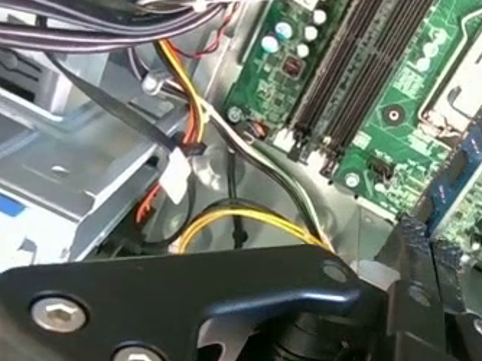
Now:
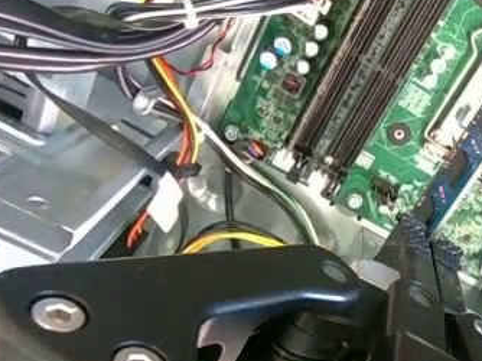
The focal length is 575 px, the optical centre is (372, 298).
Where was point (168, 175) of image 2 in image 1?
[177, 150]
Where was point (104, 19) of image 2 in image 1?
[119, 2]
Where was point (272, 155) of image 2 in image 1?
[273, 135]
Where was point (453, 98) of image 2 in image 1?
[445, 81]
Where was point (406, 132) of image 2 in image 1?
[400, 113]
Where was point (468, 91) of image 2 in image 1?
[459, 73]
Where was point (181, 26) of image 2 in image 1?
[190, 9]
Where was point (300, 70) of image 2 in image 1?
[300, 53]
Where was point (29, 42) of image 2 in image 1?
[49, 23]
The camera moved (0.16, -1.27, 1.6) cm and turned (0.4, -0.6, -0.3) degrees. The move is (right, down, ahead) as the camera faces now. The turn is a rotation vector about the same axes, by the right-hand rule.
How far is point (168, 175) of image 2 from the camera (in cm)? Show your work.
In image 1: (177, 150)
Lens distortion: small
Without the rotation = (177, 150) rotated by (-0.4, 0.6, 0.3) degrees = (185, 154)
Shift in y = 154 − 175 = -21 px
Pixels from centre = 154 − 298 = -144 px
Depth = (focal length × move down − pixels from centre × move ahead) ÷ shift = (575 × (-1.27) − (-144) × 1.6) ÷ (-21) = (-730.25 − (-230.4)) ÷ (-21) = -499.85 ÷ (-21) = 23.8 cm
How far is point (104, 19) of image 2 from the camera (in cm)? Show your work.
In image 1: (119, 2)
Lens distortion: too large to triangulate
Depth ≈ 19.9 cm
